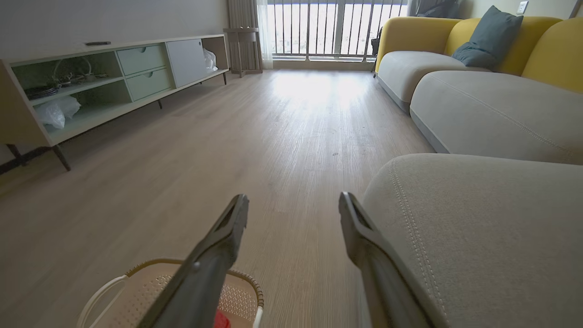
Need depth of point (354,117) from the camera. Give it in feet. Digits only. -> 5.3
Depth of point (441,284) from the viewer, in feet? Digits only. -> 0.8
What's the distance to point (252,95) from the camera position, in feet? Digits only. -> 7.1
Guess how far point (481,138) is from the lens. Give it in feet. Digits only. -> 2.5
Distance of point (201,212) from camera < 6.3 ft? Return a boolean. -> True
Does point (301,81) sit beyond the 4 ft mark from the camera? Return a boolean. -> True
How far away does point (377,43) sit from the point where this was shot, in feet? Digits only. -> 9.1
